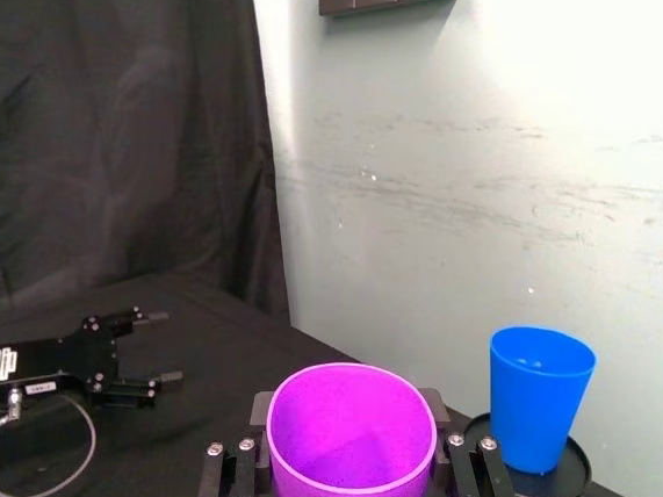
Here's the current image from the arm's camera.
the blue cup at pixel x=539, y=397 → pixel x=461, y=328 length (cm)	56.9
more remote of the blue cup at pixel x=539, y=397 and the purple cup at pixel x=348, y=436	blue cup
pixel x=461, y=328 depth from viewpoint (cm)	83.3
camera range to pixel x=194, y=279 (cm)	86.9
